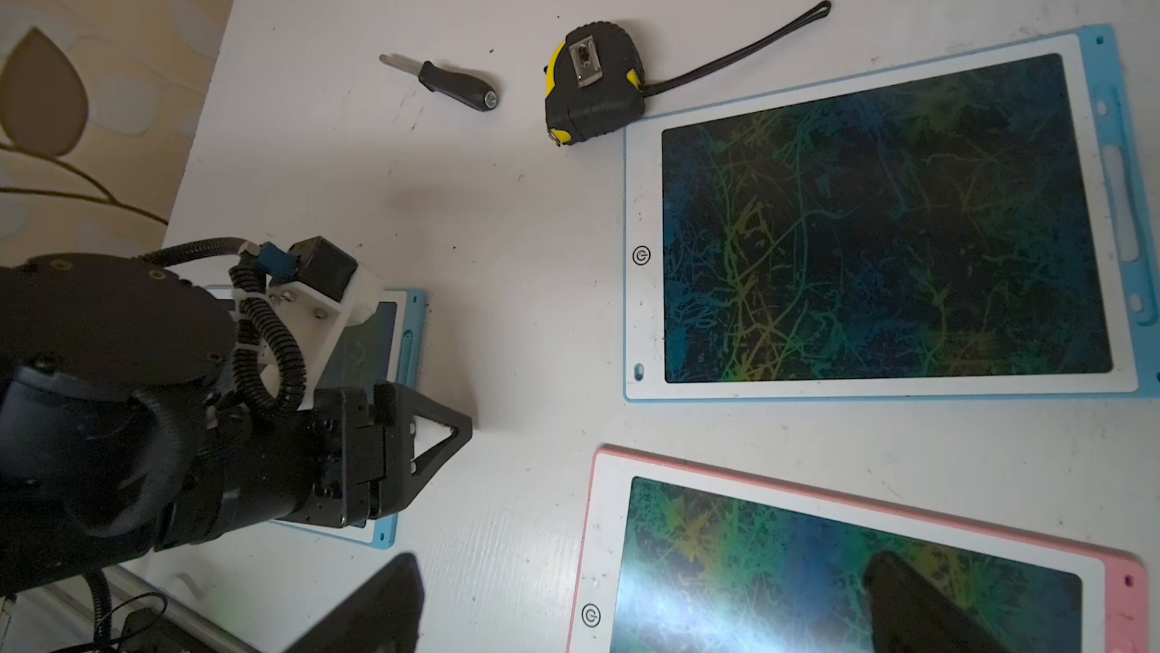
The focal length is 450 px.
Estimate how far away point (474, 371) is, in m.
0.335
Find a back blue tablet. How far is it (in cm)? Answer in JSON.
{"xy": [881, 219], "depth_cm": 26.4}
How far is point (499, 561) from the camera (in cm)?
30.6
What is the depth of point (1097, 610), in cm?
20.9
